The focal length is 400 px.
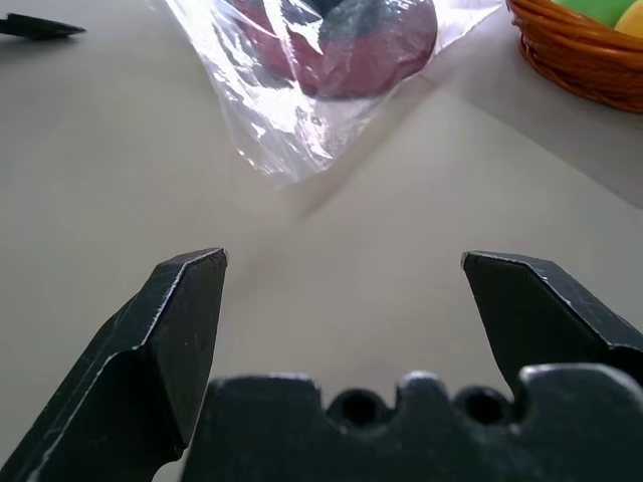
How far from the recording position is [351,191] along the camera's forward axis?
231 mm

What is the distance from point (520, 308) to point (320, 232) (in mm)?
140

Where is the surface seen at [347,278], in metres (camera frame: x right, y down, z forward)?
(0.014, 0.018, 0.192)

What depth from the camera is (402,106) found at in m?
0.28

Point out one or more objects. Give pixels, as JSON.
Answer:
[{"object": "bag", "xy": [291, 122]}, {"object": "cap", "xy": [373, 39]}]

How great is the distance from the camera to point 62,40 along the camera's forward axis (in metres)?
0.33

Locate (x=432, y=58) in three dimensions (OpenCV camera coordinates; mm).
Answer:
(93, -148, 319)

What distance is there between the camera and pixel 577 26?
0.769 ft

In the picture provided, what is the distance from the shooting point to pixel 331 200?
0.23 m

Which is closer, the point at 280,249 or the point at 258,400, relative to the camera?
the point at 258,400

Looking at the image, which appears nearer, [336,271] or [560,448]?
[560,448]

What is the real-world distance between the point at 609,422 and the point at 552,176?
0.788 ft

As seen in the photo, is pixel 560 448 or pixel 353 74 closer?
pixel 560 448

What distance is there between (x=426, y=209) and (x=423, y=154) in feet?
0.16

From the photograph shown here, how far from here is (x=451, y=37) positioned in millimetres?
328

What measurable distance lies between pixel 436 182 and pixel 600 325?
0.618 ft

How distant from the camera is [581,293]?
0.07 m

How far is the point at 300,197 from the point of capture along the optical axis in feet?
0.74
